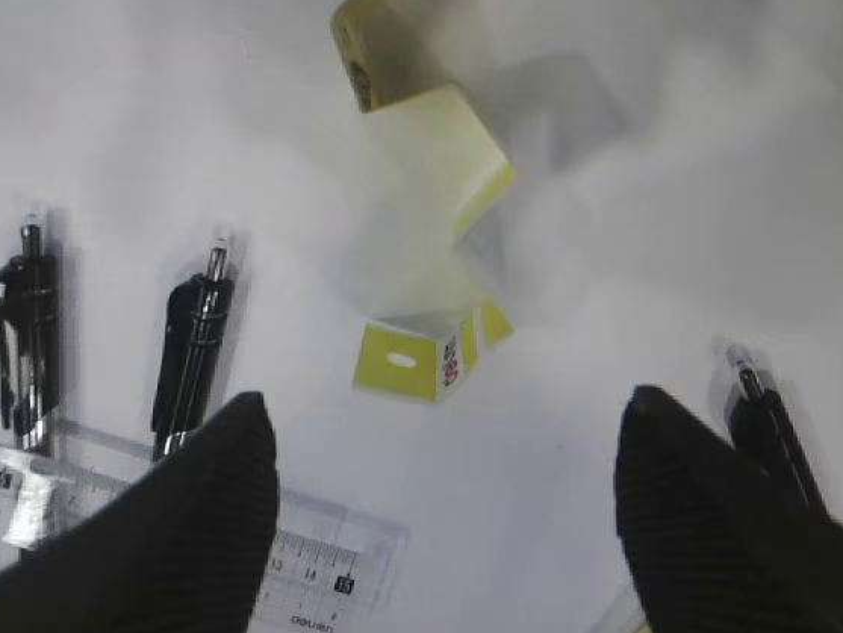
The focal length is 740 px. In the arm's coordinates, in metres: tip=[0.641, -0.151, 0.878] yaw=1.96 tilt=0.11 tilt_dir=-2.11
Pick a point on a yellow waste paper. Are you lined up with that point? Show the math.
Yellow waste paper: pixel (423, 223)
Spot straight below the gripper: (455, 245)
Gap right in the image: about -0.008 m
Gap up in the image: about 0.006 m
Image right, in the arm's axes = (cos(yaw), sin(yaw)) = (cos(1.96), sin(1.96)) = (-0.379, 0.925)
Image up, in the arm's axes = (-sin(yaw), cos(yaw)) = (-0.925, -0.379)
Move = gap right * image right + gap up * image up = -0.008 * (-0.379, 0.925) + 0.006 * (-0.925, -0.379) = (-0.003, -0.010) m
Target = tip + move = (0.641, -0.151) + (-0.003, -0.010) = (0.638, -0.161) m
Length of the move = sqrt((-0.003)^2 + (-0.010)^2) = 0.010 m
Lined up (within 0.02 m)? 0.010 < 0.02, so yes
